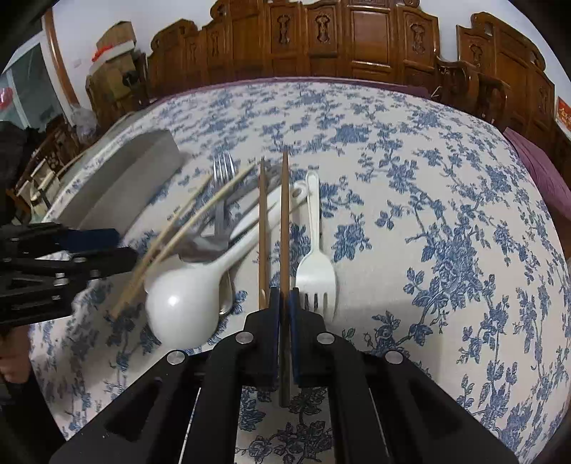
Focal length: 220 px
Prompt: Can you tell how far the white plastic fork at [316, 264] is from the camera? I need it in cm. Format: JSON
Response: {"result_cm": 13.5}

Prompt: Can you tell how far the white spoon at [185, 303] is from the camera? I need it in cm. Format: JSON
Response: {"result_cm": 12.4}

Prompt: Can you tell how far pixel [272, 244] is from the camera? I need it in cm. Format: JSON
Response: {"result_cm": 17.3}

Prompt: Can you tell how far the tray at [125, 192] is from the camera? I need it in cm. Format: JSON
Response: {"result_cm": 19.8}

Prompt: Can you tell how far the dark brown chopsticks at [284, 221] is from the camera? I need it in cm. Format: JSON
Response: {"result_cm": 16.1}

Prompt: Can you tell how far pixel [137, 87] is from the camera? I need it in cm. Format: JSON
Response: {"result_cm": 117.3}

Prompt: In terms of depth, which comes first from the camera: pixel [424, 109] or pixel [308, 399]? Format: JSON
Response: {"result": "pixel [308, 399]"}

